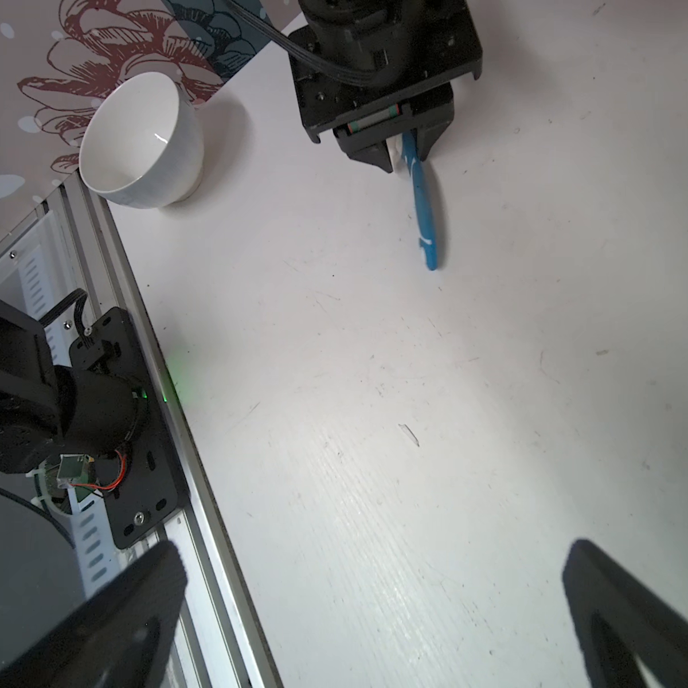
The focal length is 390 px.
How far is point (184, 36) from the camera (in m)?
0.43
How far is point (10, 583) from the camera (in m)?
0.35
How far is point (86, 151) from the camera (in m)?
0.36
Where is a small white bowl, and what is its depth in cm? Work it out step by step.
Location: (143, 149)
Opposite edges: (141, 74), (141, 207)
Size in pixels = 207 − 74 = 133 px
Actual size ≈ 12.1 cm
Depth = focal length × actual size ÷ size in pixels = 390 × 12.1 ÷ 133 = 35.5 cm
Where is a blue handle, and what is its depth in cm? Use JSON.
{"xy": [425, 218], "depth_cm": 28.8}
